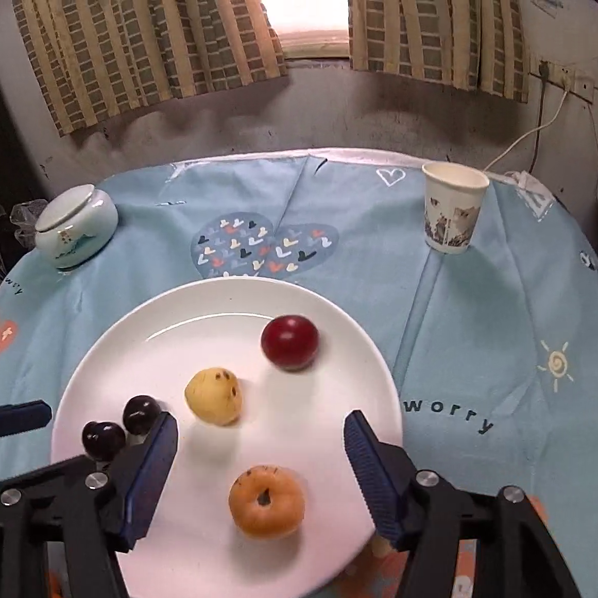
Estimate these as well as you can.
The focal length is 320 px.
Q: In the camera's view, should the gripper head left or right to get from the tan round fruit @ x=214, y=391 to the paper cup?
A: Right.
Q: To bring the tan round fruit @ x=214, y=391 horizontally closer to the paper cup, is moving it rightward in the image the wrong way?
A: No.
